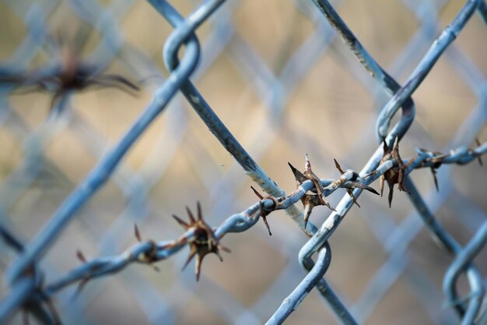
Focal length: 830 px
Prompt: Determine the additional camera distance of pixel (x=82, y=75) over pixel (x=89, y=273). I need it in centimetres. Return JSON.
Response: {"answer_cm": 4.5}

Prompt: Please report the distance between the lens and pixel (x=21, y=260). I need it in centimetres. Return JSON.
Response: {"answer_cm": 21.0}

Prompt: How far is the corroded wire near (x=243, y=220) from where the picture was taken (centimetres)? Return JSON.
Response: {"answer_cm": 25.4}

Prompt: I'd like the distance from the camera to pixel (x=201, y=234). I need it in centimetres. Return JSON.
Response: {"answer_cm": 25.2}

Prompt: Straight-line distance, the corroded wire near (x=243, y=220) to pixel (x=201, y=234) (centimetres)? Return JSON.
Response: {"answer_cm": 1.4}

